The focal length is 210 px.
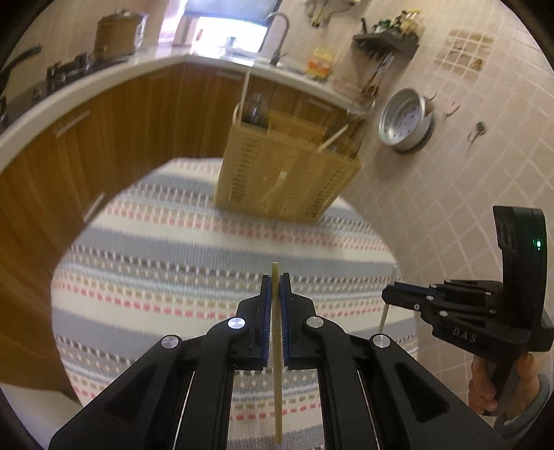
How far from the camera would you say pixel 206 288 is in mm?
243

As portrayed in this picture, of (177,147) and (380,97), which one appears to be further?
(177,147)

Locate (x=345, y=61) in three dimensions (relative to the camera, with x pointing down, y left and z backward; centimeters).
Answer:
(-110.0, -44.9, -101.8)

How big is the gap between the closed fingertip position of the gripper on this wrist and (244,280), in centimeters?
14.8

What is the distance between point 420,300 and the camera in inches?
5.74

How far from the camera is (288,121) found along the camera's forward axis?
0.922ft

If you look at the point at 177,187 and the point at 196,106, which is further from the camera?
the point at 196,106

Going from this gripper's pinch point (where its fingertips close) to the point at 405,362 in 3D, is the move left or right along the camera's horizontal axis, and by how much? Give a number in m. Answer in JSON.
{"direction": "right", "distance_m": 0.046}

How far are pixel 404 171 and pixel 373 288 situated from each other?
0.54m

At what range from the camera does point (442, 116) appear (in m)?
0.47

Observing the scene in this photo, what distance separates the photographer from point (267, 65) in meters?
0.96

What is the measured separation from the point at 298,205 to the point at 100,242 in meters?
0.30

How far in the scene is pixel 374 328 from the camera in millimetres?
293

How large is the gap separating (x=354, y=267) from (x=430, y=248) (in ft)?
1.09

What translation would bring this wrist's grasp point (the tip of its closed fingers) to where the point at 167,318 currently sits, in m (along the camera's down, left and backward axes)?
(0.066, 0.124, -0.072)

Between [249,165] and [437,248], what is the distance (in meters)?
0.54

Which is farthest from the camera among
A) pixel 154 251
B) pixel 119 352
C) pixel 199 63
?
pixel 199 63

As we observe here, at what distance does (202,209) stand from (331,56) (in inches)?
59.38

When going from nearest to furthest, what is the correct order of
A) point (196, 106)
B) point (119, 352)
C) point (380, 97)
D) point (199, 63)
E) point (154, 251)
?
point (119, 352) → point (154, 251) → point (199, 63) → point (380, 97) → point (196, 106)

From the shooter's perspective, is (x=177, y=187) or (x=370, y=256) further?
(x=370, y=256)

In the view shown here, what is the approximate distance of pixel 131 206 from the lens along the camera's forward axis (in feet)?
0.85

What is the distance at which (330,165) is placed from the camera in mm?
266

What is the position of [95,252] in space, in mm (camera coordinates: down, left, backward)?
(31, 238, -201)

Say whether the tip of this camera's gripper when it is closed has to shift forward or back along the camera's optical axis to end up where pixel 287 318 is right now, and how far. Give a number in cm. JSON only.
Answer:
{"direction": "back", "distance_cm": 4.8}

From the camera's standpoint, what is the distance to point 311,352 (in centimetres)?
6.6

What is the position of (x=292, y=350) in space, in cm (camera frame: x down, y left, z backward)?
(4.3, -0.6, -6.7)

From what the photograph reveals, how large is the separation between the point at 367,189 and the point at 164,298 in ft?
2.96
